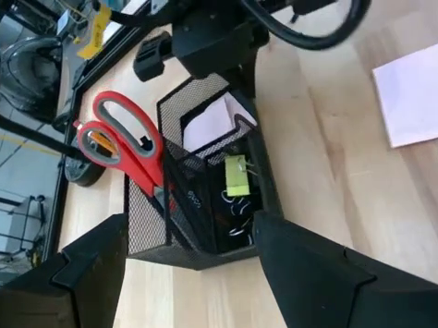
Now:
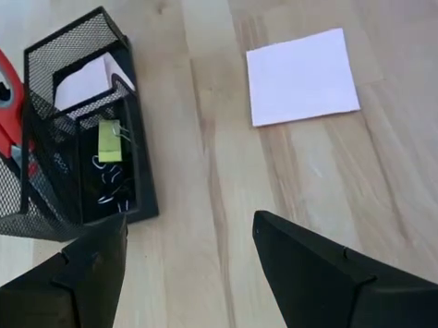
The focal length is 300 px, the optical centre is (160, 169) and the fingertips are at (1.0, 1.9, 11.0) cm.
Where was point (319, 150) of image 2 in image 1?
out of view
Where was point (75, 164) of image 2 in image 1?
[206, 198]
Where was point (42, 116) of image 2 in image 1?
[176, 159]
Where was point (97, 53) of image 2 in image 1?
[218, 94]
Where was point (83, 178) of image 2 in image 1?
[214, 212]
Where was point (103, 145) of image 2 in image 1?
[230, 180]
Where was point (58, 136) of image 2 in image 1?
[188, 173]
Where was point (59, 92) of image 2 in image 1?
[186, 134]
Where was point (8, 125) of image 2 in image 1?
[152, 170]
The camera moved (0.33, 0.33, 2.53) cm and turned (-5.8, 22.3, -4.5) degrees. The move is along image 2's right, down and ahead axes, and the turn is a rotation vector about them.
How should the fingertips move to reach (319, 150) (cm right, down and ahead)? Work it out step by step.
In image 1: out of view, so can't triangulate
Depth ≈ 21.5 cm
Right of the camera = (x − centre x) × depth ÷ focal length = (319 − 160) × 21.5 ÷ 300 = 11.4 cm
Down from the camera = (y − centre y) × depth ÷ focal length = (150 − 169) × 21.5 ÷ 300 = -1.4 cm
Offset = (right, down, depth) − fingertips = (11.4, -1.4, 21.5) − (1.0, 1.9, 11.0) = (10.4, -3.3, 10.5) cm
Between the fingers? no
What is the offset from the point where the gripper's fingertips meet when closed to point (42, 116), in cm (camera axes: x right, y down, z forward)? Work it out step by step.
In image 1: (176, 159)
Lens distortion: small
Corrected for the turn = (176, 159) rotated by (5.8, -22.3, 4.5) degrees = (57, 123)
Disparity in x = 57 − 42 = 15 px
Pixels from centre = 57 − 160 = -103 px
Depth = (focal length × move right − pixels from centre × move ahead) ÷ disparity = (300 × 0.33 − (-103) × 2.53) ÷ 15 = (99 − (-260.59)) ÷ 15 = 359.59 ÷ 15 = 24.0 cm
Right of the camera = (x − centre x) × depth ÷ focal length = (42 − 160) × 24.0 ÷ 300 = -9.4 cm
Down from the camera = (y − centre y) × depth ÷ focal length = (116 − 169) × 24.0 ÷ 300 = -4.2 cm
Offset = (right, down, depth) − fingertips = (-9.4, -4.2, 24.0) − (1.0, 1.9, 11.0) = (-10.4, -6.1, 13.0) cm
Between the fingers? no
